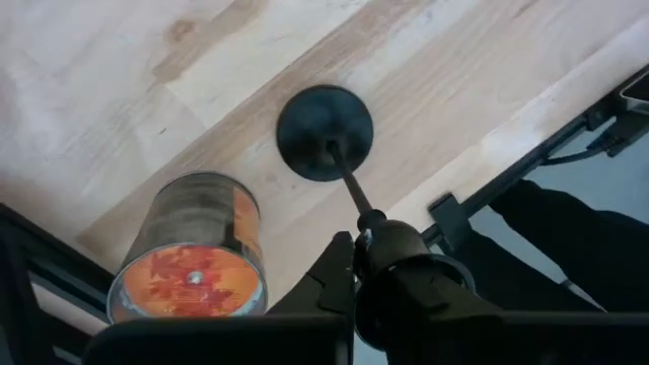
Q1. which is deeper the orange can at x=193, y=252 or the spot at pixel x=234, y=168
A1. spot at pixel x=234, y=168

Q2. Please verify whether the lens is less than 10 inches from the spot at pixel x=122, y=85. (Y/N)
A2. Y

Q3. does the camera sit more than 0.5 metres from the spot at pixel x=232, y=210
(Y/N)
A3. N

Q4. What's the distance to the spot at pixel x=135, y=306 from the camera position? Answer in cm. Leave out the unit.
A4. 17.7

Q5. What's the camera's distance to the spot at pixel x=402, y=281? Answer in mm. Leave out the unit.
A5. 71

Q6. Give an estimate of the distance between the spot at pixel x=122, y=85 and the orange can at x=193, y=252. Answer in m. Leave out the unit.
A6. 0.112

